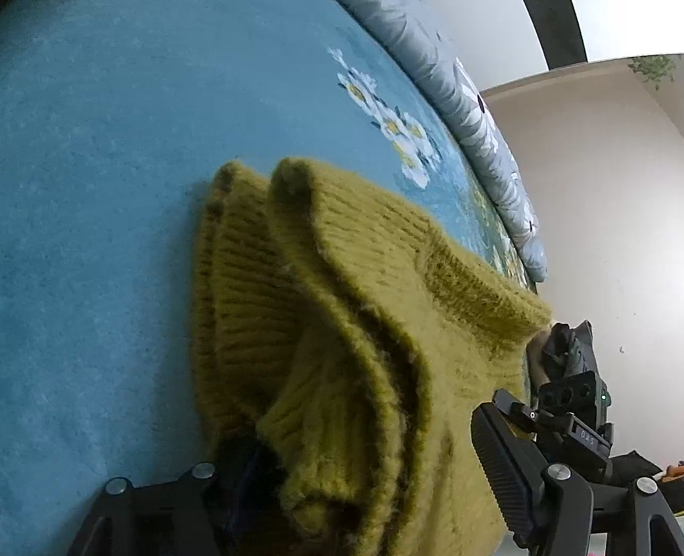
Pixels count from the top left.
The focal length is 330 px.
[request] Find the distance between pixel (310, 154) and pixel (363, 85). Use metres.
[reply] approximately 0.186 m
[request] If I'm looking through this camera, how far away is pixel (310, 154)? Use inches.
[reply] approximately 8.4 in
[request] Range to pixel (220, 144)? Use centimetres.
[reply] approximately 15.2 cm
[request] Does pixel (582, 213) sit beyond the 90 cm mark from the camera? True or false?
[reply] true
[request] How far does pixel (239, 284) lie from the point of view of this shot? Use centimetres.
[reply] approximately 11.8 cm
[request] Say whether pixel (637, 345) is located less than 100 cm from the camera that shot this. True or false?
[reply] false
